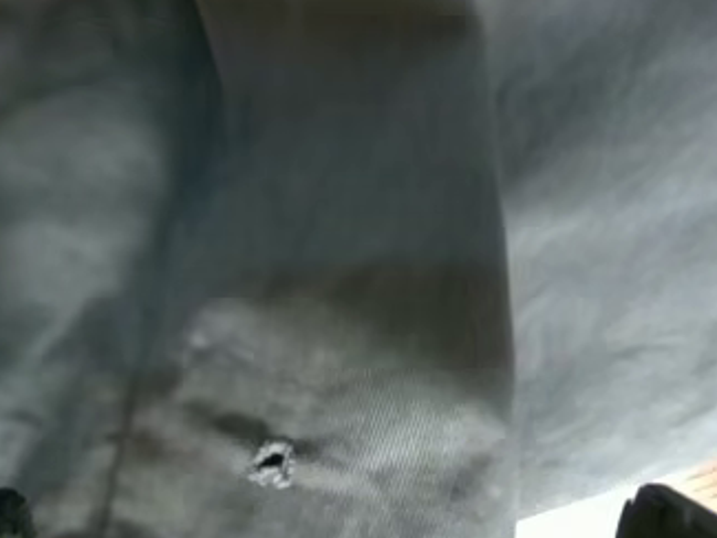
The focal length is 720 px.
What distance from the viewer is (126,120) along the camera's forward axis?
0.145 metres

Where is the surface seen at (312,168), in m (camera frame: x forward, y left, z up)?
(0.129, 0.009, 0.018)

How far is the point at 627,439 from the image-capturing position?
160 mm

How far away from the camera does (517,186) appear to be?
0.144 meters

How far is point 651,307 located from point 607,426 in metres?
0.029

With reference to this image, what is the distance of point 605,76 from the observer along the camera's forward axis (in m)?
0.139

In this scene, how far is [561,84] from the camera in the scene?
5.55 inches

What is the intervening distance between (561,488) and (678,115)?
8.6 centimetres

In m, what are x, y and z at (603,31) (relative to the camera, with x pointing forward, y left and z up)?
(0.138, -0.046, 0.045)

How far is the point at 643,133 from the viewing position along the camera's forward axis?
140mm

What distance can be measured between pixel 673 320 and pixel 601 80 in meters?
0.052

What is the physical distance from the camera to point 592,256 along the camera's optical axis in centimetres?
14.8

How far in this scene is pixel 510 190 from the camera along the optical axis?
0.144m

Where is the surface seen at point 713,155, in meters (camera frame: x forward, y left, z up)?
(0.139, -0.068, 0.022)

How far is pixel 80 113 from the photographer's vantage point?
0.145m
